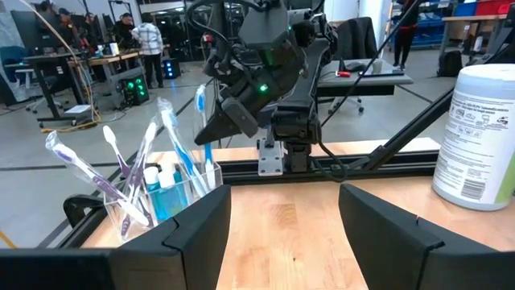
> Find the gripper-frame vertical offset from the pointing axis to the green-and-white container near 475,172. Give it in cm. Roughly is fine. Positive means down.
11
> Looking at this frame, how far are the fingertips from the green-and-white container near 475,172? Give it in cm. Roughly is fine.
43
